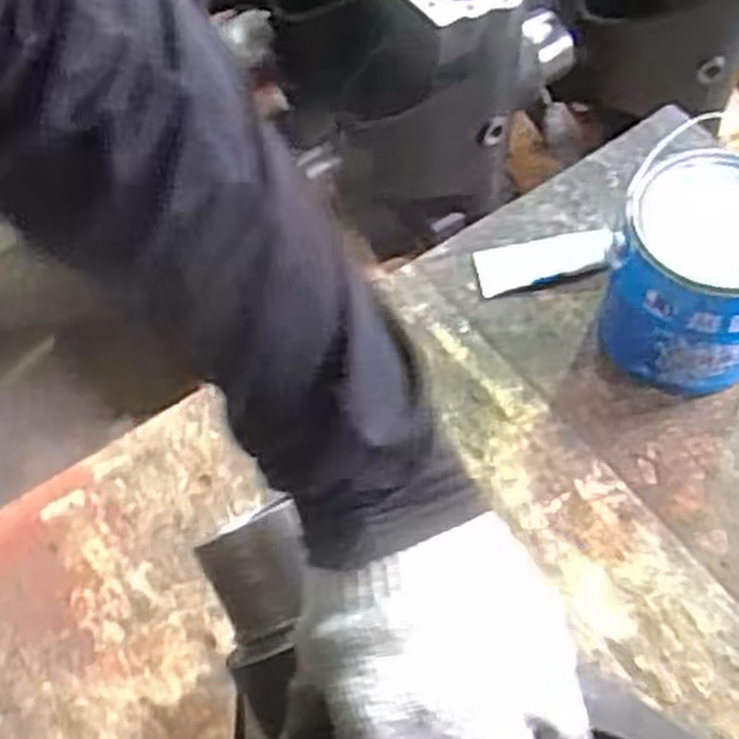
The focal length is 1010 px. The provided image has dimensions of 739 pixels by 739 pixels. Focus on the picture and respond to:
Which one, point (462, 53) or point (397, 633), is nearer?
point (397, 633)

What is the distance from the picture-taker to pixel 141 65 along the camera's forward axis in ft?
0.93

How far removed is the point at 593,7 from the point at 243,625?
1050mm

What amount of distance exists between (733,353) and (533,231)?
24.9 centimetres

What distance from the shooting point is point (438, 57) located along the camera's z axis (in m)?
1.24

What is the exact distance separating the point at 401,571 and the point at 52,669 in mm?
569

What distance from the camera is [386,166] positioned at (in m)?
1.36

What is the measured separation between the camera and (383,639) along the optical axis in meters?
0.34

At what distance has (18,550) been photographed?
0.87m

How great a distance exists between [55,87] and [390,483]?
0.17 metres

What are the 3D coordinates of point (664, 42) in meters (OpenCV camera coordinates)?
(0.389, -0.431, 1.331)

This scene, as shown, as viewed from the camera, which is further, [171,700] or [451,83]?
[451,83]

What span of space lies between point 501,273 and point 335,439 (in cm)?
68.1

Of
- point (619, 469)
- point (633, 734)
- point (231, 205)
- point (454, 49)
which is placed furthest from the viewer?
point (454, 49)

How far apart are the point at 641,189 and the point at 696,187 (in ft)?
0.16

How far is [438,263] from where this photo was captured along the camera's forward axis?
1.01 m

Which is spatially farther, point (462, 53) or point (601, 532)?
point (462, 53)

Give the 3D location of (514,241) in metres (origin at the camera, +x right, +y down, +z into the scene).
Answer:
(0.146, -0.129, 1.013)

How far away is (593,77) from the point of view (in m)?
1.44

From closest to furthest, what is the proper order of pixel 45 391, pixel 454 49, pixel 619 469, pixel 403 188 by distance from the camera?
pixel 619 469 < pixel 454 49 < pixel 403 188 < pixel 45 391

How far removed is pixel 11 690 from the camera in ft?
2.66

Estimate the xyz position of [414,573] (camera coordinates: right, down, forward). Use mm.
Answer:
(16, 72, 351)

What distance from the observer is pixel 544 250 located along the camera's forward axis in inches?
39.42
